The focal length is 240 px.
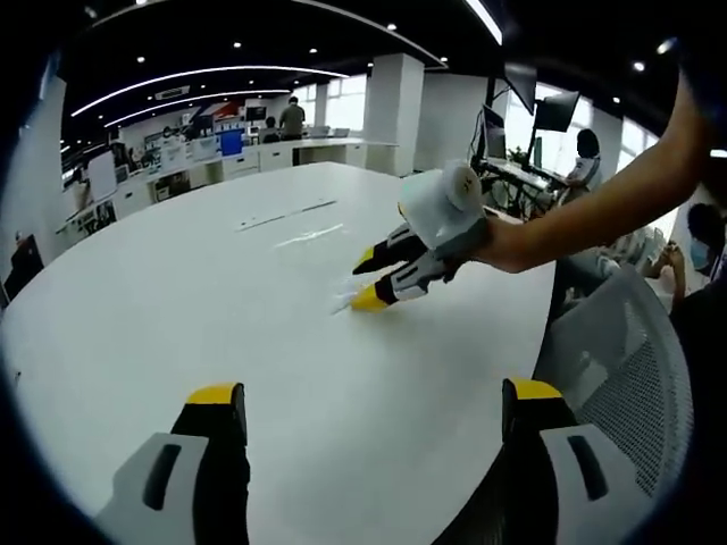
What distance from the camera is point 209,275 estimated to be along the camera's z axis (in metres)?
0.340

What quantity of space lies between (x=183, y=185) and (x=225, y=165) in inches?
77.62

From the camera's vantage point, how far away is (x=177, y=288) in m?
0.301

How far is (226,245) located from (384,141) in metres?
3.973

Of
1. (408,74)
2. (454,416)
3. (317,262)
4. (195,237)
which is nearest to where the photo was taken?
(454,416)

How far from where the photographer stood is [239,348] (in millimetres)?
237

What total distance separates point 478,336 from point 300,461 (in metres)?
0.250

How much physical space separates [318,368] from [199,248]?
0.382m

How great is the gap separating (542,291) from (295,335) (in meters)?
0.431

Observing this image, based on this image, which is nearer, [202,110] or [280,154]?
[280,154]

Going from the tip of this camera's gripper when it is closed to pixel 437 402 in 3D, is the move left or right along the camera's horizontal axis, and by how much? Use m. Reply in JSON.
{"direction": "right", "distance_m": 0.069}

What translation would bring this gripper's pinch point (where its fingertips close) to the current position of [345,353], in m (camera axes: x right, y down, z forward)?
(-0.024, 0.036, 0.127)

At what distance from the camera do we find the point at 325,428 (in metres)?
0.178

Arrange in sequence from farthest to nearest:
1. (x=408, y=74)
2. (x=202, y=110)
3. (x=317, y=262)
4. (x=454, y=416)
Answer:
(x=202, y=110), (x=408, y=74), (x=317, y=262), (x=454, y=416)

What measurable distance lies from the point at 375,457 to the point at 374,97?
4614 mm

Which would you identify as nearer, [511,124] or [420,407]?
[420,407]

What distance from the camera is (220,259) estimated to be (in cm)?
38.1

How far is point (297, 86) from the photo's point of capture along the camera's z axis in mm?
5003

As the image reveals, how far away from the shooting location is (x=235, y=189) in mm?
770

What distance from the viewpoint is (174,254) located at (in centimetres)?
38.1

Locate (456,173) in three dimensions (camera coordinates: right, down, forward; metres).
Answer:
(0.065, -0.077, 0.164)

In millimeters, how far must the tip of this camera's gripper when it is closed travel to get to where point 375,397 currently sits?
109

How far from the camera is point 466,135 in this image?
3.611 metres

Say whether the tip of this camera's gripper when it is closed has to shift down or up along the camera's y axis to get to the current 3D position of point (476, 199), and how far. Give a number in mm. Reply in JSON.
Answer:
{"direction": "up", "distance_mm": 111}

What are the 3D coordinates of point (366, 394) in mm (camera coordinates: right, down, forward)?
(-4, 116, 211)

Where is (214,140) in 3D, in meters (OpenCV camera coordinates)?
(-1.483, -1.267, 1.660)

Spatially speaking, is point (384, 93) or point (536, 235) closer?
point (536, 235)
